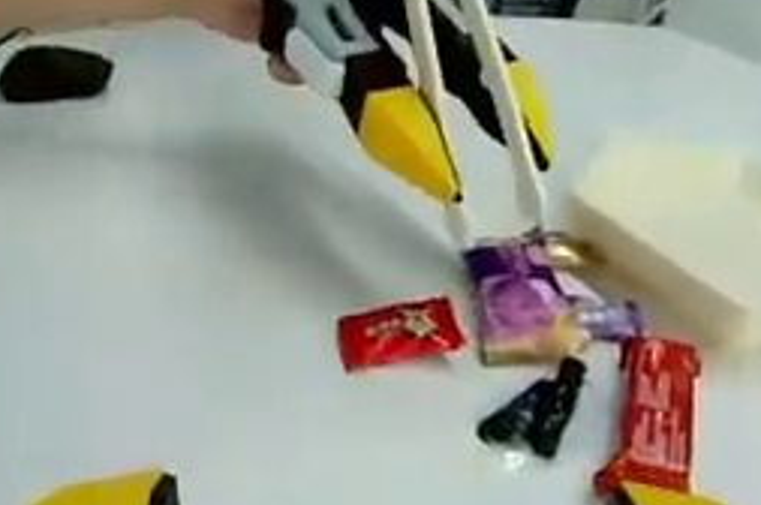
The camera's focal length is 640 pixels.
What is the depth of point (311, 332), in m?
0.244
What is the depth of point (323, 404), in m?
0.210
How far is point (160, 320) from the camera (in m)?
0.239
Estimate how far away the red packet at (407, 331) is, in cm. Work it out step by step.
Physical size ≈ 4.3 cm
Opposite edges: (342, 344), (454, 322)
Size in pixels = √((454 - 342)² + (344 - 322)²) = 114 px
Depth = focal length · physical size / size in pixels = 640 · 4.3 / 114 = 24.1 cm
